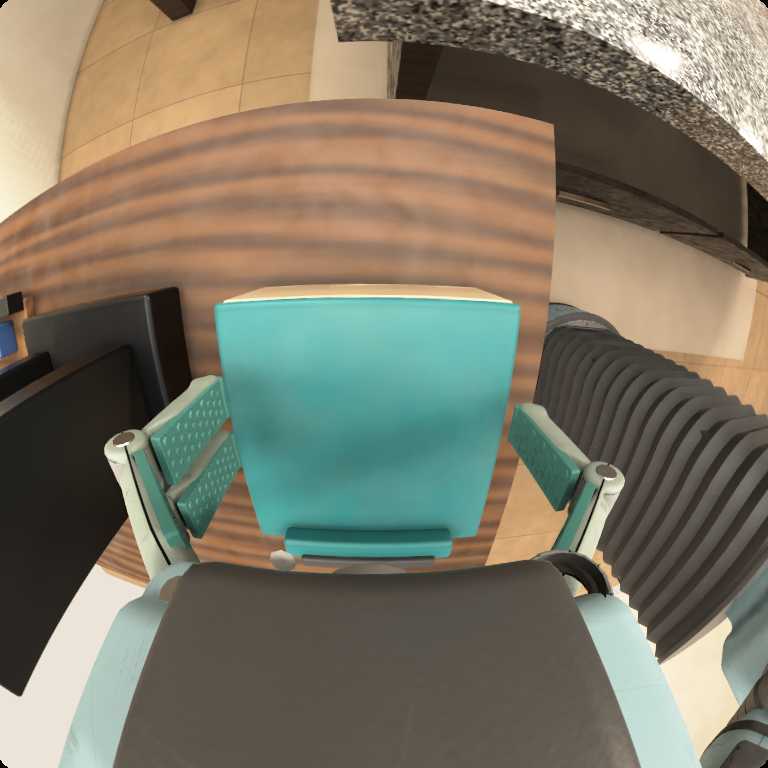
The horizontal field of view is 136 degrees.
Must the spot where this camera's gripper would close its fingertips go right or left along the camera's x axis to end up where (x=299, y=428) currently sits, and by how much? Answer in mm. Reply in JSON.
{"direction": "left", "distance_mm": 36}

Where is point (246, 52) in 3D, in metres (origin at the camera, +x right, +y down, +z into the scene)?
(-0.492, -1.187, 0.642)

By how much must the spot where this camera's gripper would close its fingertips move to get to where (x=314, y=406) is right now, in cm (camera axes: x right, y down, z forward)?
(-2.8, -0.6, 1.8)

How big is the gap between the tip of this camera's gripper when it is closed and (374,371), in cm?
2.5

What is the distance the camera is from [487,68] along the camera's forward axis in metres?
0.694

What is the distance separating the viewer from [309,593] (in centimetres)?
1.9

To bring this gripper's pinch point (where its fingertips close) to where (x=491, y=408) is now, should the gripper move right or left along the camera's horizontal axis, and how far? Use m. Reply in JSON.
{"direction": "right", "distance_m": 0.057}

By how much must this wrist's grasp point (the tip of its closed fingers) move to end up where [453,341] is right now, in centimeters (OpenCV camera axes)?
(3.5, -3.5, 0.7)

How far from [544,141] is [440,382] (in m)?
0.184

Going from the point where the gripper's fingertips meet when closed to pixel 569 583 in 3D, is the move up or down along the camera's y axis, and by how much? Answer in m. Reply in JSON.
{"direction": "down", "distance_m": 0.030}

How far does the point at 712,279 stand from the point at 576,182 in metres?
1.254

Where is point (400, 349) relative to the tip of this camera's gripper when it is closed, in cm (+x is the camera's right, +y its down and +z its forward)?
(1.2, -3.2, 0.8)

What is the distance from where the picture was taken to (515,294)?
200mm

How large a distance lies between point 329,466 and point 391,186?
167 mm

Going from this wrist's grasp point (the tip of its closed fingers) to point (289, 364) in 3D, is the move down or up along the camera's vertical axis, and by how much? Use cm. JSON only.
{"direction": "up", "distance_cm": 2.5}

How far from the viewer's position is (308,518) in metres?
0.178

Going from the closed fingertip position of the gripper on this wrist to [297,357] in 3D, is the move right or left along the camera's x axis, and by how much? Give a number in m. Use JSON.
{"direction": "left", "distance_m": 0.033}

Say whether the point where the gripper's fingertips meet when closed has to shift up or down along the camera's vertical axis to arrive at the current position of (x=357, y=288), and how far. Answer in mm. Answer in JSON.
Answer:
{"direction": "up", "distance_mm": 68}

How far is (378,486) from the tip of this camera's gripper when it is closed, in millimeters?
53

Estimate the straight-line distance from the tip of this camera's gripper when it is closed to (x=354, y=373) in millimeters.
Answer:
26
